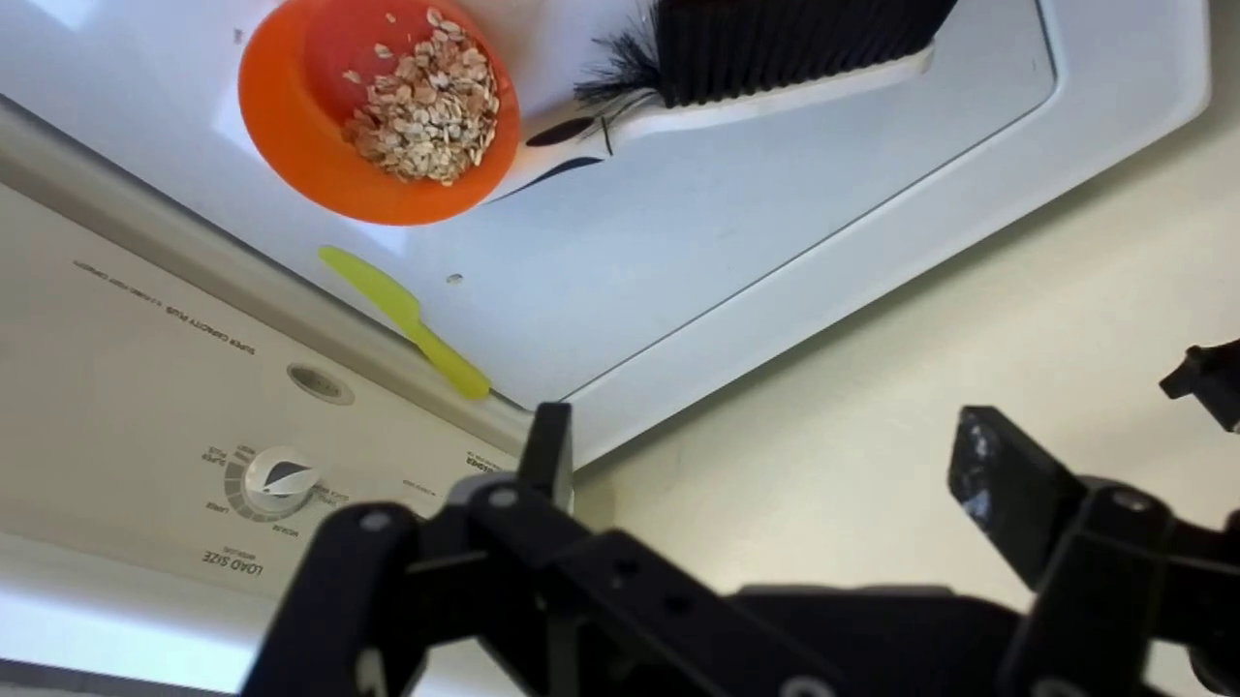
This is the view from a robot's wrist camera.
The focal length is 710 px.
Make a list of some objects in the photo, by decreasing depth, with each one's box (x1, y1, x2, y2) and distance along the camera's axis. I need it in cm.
yellow-green plastic knife: [318, 246, 490, 400]; 46.6 cm
white washing machine: [0, 0, 1209, 691]; 40.5 cm
black and white brush: [488, 0, 956, 199]; 35.5 cm
rolled oats: [343, 9, 500, 186]; 35.3 cm
orange bowl: [238, 0, 520, 226]; 34.7 cm

